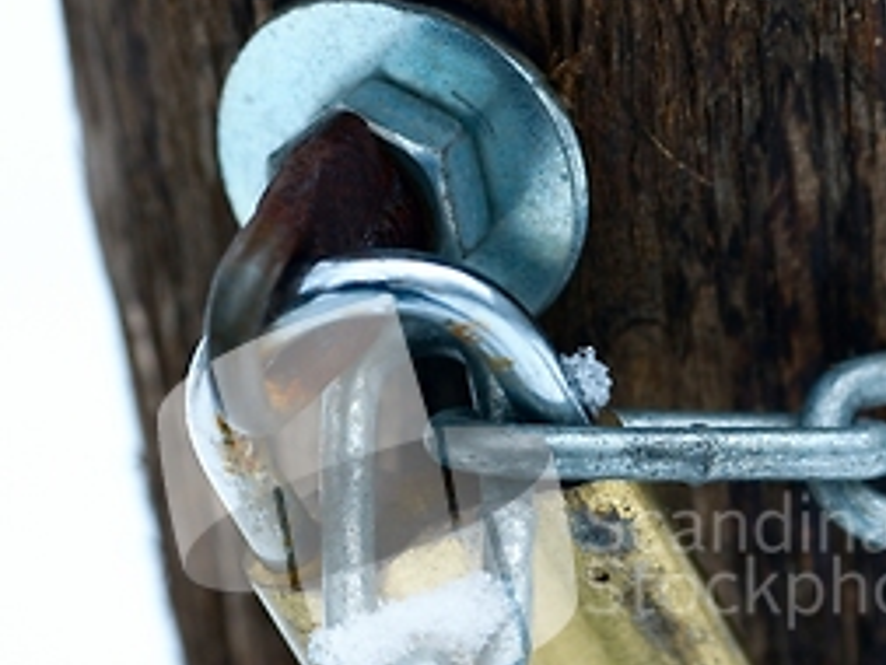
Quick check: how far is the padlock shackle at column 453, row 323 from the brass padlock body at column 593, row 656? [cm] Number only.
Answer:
5.2
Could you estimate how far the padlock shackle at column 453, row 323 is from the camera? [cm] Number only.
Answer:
26.8
